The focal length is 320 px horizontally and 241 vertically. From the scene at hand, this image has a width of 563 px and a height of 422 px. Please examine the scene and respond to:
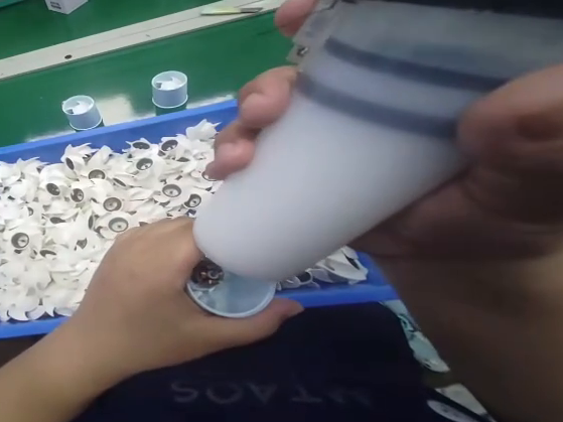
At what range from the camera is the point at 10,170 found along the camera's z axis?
0.313 m

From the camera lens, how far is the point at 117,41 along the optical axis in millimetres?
530

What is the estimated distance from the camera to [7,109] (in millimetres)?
521

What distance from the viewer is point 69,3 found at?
540 mm

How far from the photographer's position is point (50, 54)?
482 mm

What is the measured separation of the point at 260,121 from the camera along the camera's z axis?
0.380 ft

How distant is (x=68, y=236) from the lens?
29.7 cm

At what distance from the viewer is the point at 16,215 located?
0.300 metres

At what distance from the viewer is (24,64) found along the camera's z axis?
1.531ft
